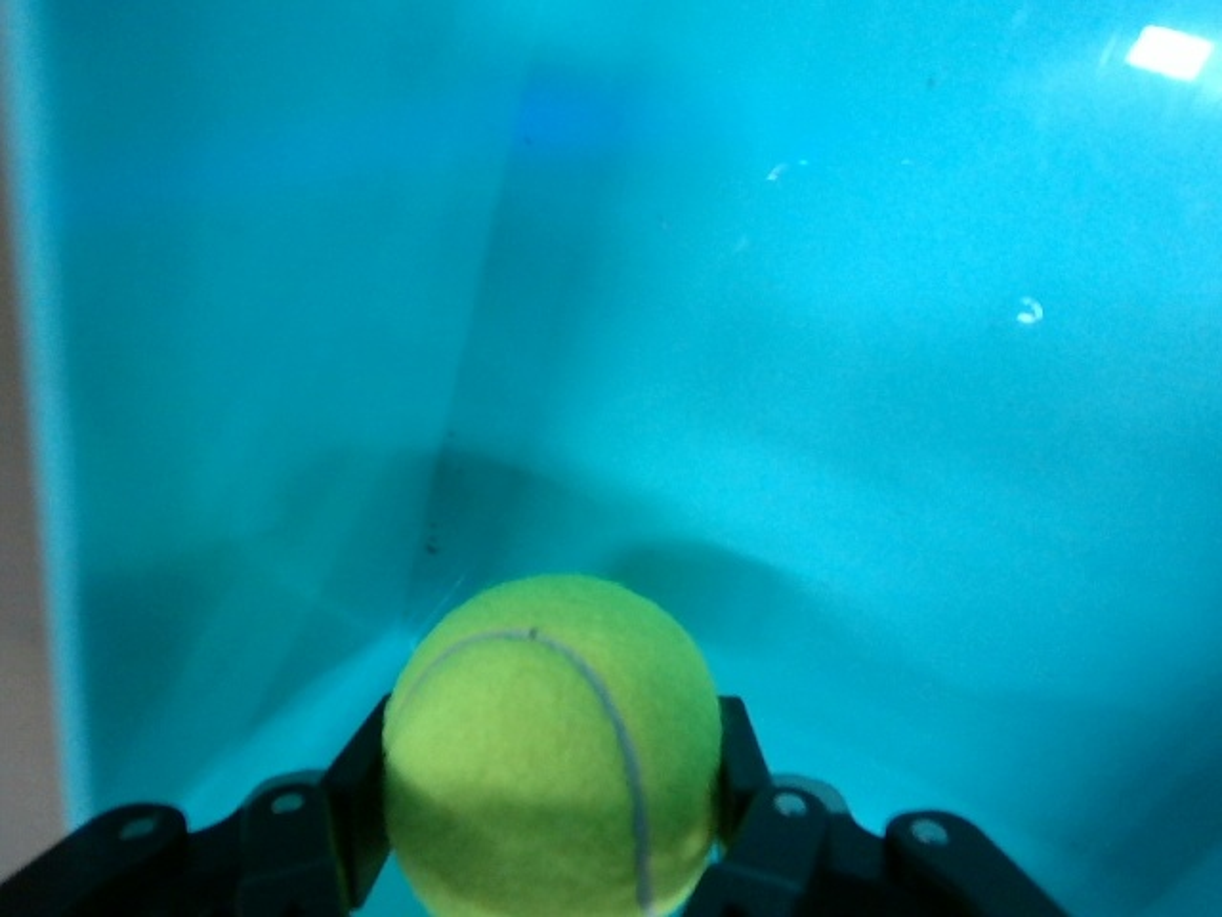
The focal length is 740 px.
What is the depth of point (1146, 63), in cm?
12.6
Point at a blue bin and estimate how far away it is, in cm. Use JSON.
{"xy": [799, 319], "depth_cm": 15.7}
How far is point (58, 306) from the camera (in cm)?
7.8
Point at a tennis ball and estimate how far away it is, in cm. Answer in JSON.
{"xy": [554, 721], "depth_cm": 11.0}
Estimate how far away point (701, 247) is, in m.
0.155
